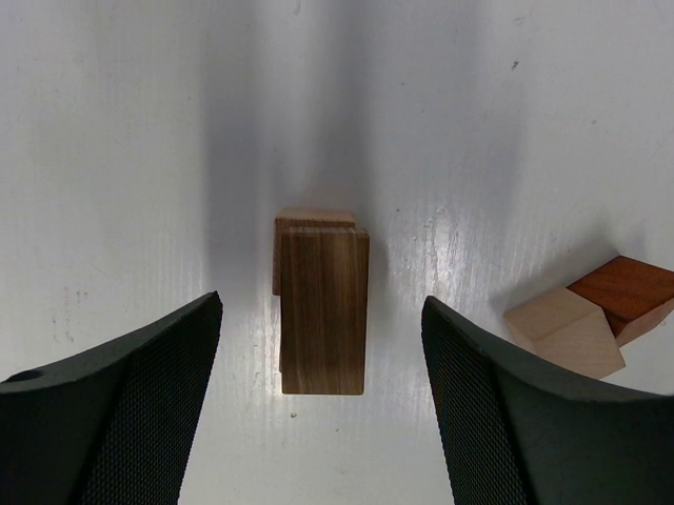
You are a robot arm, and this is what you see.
From the camera's view, which side of the light tan block located at (560, 326) faces away from the dark brown wood block located at (323, 260), right or left, so a sideways reach there won't hit the dark brown wood block located at (323, 260)?
=> right
If the camera turned toward the light tan block located at (560, 326) and badly overshot, from which edge of the view would the light tan block located at (560, 326) leave, right or left?
=> left
